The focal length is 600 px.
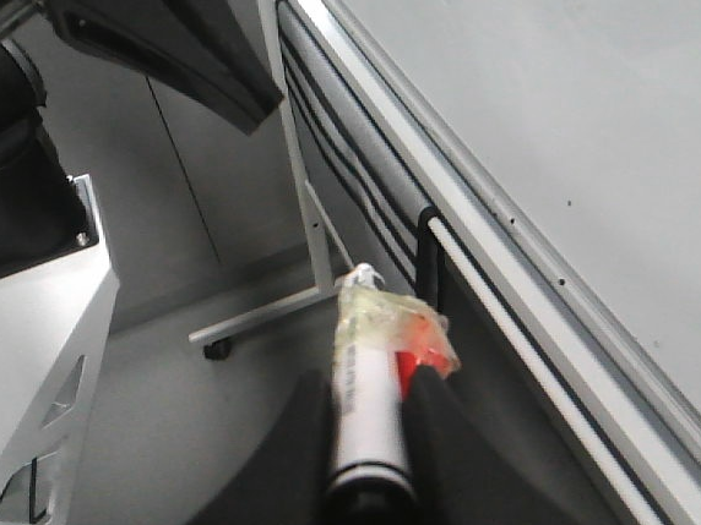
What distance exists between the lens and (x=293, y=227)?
1.24 m

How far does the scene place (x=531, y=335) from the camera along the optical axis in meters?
0.39

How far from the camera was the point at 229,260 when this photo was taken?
1.28 metres

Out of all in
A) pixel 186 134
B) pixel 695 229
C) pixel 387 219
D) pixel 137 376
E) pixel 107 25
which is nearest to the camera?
pixel 107 25

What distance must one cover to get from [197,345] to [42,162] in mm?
880

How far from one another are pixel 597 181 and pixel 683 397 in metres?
0.10

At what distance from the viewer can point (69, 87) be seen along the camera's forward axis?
34.25 inches

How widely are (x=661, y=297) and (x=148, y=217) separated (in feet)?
3.34

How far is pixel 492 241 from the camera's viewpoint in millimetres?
382

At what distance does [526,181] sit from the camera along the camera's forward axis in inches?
12.12

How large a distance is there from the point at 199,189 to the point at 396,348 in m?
1.02

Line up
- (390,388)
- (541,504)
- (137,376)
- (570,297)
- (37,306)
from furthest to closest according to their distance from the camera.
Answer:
(137,376), (37,306), (570,297), (390,388), (541,504)

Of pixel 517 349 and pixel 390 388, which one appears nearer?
pixel 390 388

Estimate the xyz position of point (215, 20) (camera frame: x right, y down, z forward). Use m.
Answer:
(-0.044, -0.079, 0.196)

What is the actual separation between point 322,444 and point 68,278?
42.0 centimetres

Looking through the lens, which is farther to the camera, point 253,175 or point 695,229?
point 253,175

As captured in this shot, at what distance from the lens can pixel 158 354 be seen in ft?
4.39

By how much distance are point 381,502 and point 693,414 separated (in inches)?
8.55

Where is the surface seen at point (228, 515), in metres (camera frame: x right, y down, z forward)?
(-0.014, 0.029, 0.070)

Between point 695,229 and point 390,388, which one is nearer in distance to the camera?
point 390,388

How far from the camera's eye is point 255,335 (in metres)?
1.33

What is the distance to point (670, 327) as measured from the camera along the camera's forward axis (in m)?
0.24

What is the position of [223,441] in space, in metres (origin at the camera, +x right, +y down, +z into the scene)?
(-0.248, 0.350, 1.197)
